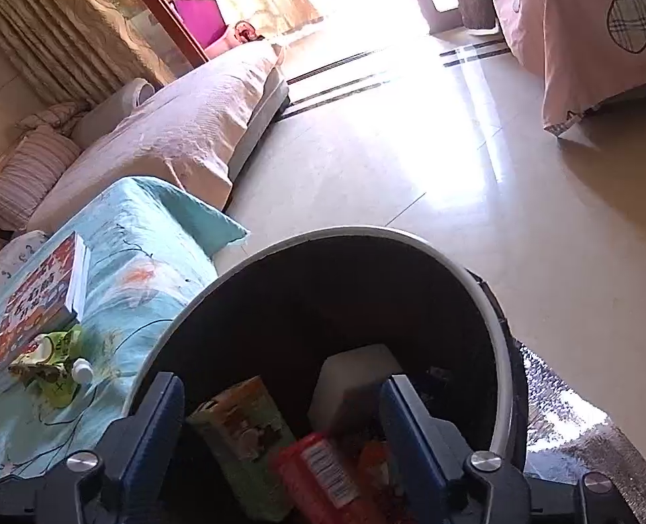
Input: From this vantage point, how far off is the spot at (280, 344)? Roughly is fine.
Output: Approx. 10 inches.
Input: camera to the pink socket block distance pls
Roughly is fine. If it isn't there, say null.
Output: null
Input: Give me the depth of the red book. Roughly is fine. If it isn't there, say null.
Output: Approx. 16 inches.
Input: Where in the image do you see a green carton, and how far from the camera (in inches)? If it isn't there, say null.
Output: (248, 445), 9 inches
